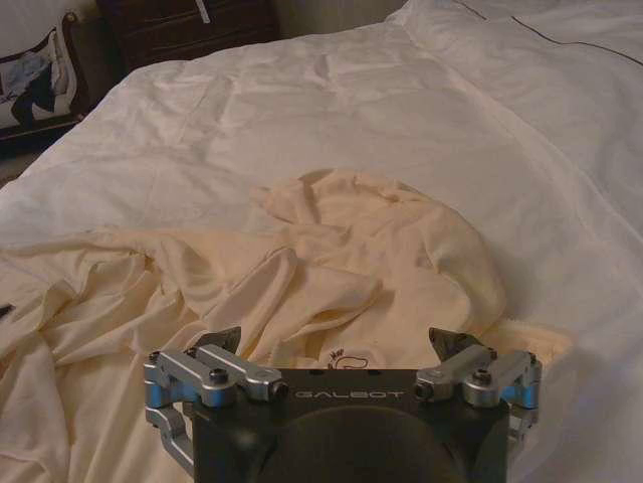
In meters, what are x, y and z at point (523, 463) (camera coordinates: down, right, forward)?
(0.138, 0.131, 0.246)

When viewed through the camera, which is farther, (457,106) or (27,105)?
(27,105)

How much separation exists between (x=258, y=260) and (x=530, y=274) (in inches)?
11.06

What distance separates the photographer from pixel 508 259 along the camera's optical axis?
414 mm

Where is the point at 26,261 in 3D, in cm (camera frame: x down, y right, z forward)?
(2.5, -45.1, 60.6)

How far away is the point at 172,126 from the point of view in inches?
38.00

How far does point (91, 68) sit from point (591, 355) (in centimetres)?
338.3

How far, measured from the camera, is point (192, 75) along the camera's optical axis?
139.4cm

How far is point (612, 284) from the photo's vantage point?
0.360 metres

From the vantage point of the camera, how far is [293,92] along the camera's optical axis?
3.320 ft

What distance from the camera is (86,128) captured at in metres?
1.115

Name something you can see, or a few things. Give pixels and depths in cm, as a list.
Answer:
- clothes (347, 357): 34.0 cm

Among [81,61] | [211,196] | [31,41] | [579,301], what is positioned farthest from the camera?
[31,41]

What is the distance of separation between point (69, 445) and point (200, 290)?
181mm

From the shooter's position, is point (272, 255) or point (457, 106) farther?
point (457, 106)

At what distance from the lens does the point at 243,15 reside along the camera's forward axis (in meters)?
2.774

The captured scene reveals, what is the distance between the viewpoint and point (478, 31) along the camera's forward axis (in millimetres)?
893

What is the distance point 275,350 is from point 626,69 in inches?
24.86
